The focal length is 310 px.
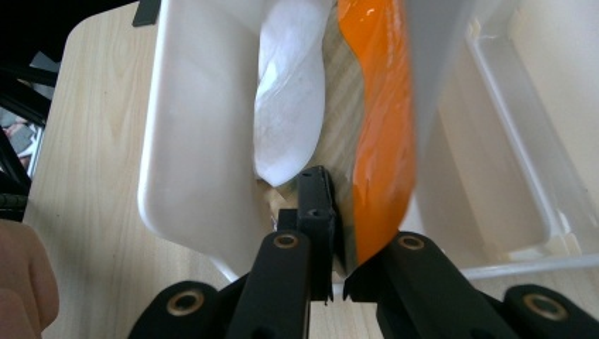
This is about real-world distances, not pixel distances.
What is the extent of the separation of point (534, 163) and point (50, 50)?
4.739 ft

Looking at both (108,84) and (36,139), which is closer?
(108,84)

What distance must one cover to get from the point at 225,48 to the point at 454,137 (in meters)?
0.128

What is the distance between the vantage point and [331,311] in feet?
0.489

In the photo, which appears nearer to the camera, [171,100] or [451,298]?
[451,298]

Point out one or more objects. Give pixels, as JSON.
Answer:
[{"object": "packet", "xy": [379, 141]}]

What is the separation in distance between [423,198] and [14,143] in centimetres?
160.4

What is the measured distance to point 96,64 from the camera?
10.34 inches

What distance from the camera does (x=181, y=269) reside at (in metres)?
0.175

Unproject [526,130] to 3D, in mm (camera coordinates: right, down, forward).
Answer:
(120, -20, 161)

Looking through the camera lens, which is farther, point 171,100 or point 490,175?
point 490,175

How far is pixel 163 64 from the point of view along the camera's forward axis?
9.9 cm

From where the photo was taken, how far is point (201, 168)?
0.111m

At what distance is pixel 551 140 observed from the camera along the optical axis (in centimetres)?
15.6

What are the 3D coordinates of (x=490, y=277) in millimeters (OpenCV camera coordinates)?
(88, 50, 139)

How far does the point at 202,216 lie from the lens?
106 millimetres

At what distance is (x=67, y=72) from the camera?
267 millimetres

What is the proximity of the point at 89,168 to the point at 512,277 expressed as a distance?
26.5 cm
